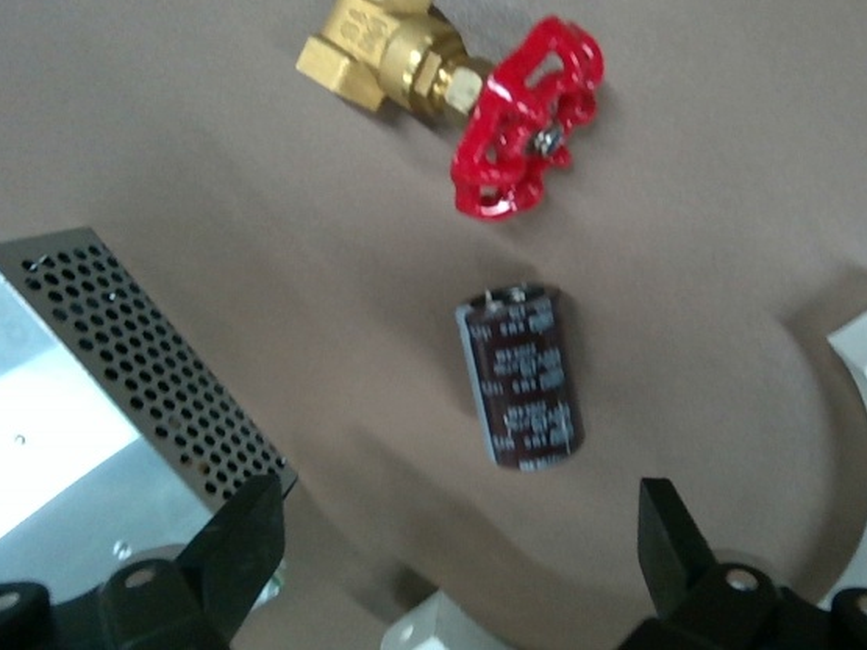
<question>If y grows downward from the top of the photo, does the dark electrolytic capacitor have a bigger y than the red handle?
1) no
2) yes</question>
<answer>2)</answer>
<question>Would swinging the camera left bring the grey perforated metal box @ (124, 442) closer to the middle of the image?
1) no
2) yes</question>
<answer>2)</answer>
